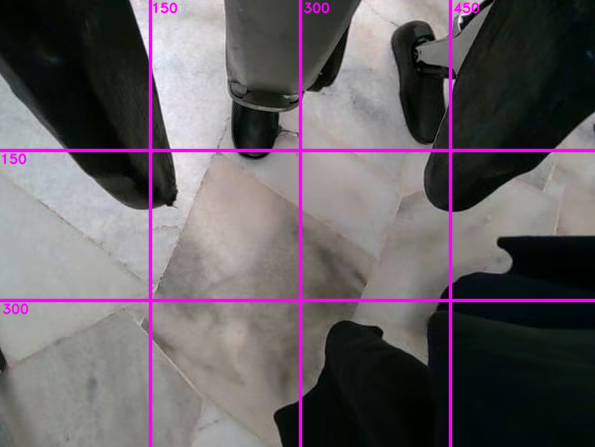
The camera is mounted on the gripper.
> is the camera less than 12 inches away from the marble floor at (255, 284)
No.
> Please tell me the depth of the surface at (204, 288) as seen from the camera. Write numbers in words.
Twenty-three inches.
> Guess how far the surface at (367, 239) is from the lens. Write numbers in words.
Twenty-five inches.
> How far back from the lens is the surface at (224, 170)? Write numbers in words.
Twenty-three inches.
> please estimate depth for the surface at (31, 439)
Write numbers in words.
Twenty-two inches.
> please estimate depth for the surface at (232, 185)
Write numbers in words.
Twenty-three inches.
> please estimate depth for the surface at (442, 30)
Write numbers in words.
Twenty-five inches.
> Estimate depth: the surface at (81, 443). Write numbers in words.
Twenty-three inches.
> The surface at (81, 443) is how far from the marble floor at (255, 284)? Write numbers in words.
Fourteen inches.
